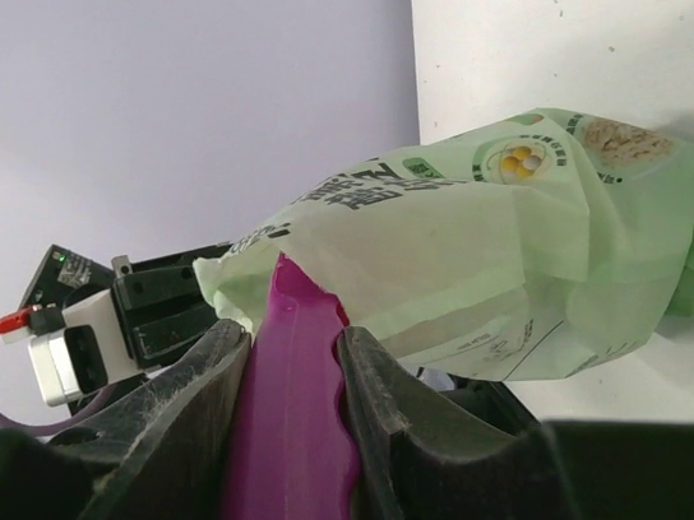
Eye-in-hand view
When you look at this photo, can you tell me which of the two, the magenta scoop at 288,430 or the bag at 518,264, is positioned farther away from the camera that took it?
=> the bag
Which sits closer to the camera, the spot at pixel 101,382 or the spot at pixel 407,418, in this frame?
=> the spot at pixel 407,418
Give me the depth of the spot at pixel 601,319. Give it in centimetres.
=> 26.5 centimeters
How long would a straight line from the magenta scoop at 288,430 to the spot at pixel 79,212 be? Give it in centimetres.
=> 79.0 centimeters
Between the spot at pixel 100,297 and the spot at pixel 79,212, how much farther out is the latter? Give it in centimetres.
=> 43.0 centimeters
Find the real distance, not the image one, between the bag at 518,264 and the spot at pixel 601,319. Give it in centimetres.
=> 6.8 centimeters
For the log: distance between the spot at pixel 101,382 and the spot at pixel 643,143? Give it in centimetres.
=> 32.9 centimeters
